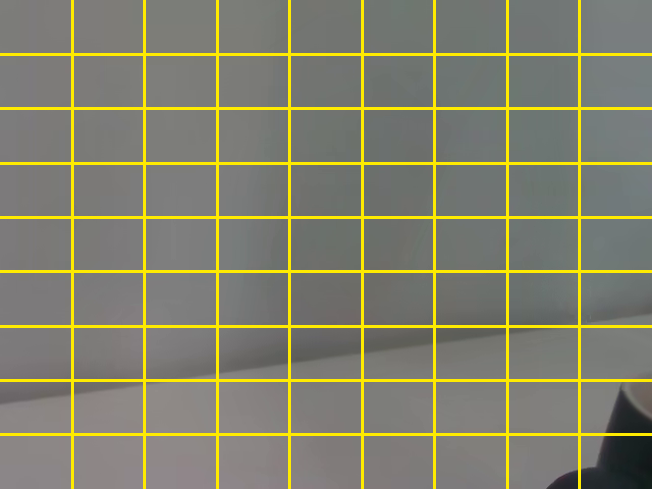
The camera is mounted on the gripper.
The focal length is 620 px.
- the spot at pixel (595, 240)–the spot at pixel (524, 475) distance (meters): 0.322
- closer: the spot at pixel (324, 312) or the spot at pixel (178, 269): spot at pixel (178, 269)
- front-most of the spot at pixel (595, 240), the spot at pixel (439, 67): spot at pixel (439, 67)
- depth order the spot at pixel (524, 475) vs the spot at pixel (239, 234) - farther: spot at pixel (239, 234)
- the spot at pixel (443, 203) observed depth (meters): 0.524
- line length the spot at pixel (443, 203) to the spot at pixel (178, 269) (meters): 0.230
